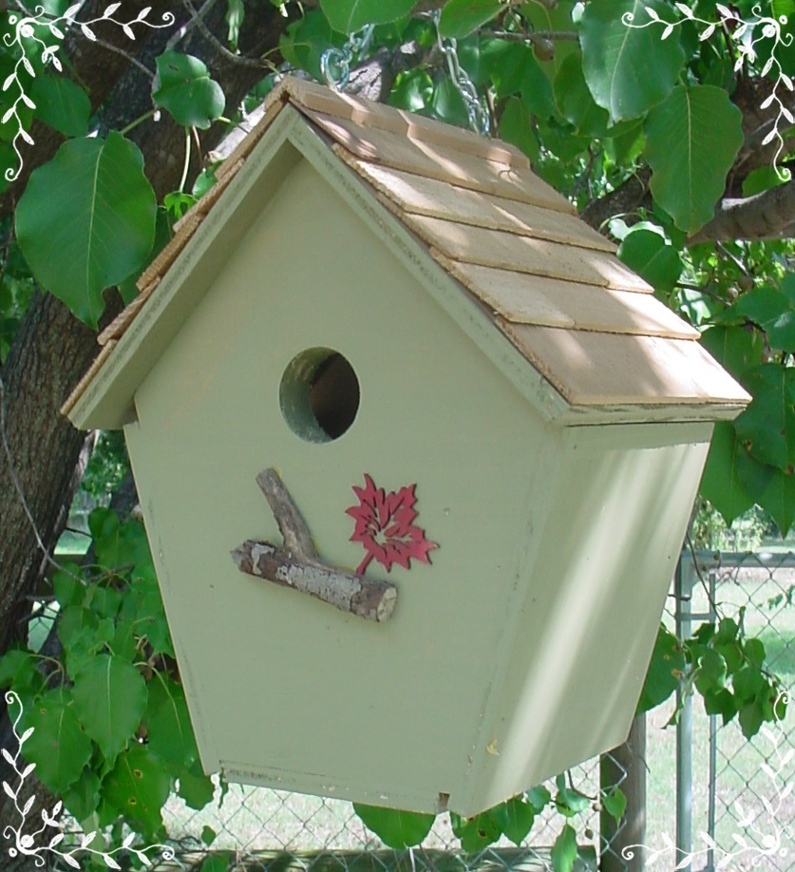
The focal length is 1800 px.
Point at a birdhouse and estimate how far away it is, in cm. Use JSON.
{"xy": [403, 461], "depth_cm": 69.1}
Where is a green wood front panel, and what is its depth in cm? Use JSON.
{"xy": [402, 434], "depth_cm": 69.1}
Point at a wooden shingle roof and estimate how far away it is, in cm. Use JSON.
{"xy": [491, 258], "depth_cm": 68.2}
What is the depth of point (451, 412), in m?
0.681
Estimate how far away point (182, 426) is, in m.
0.754
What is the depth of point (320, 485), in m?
0.713
